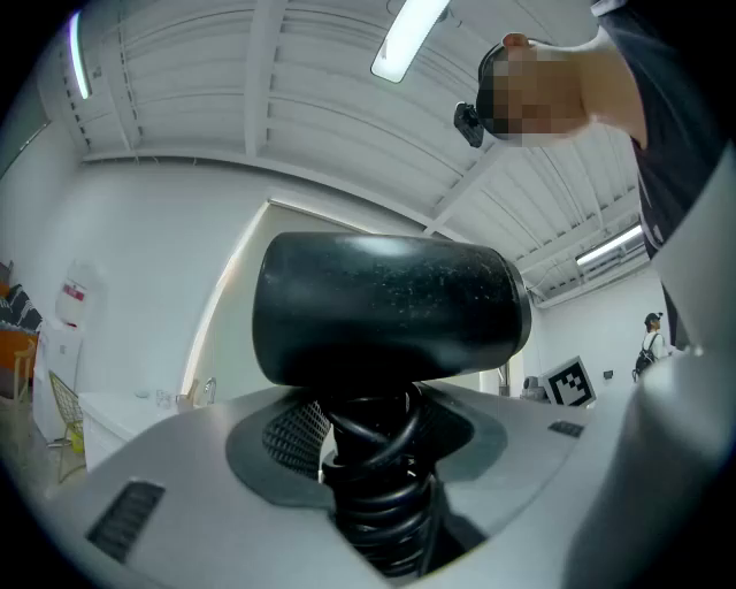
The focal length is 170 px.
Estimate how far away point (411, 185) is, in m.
1.659
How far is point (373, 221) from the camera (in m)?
1.758
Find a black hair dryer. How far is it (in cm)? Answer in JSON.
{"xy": [391, 305], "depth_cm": 7.1}
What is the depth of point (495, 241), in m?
2.224
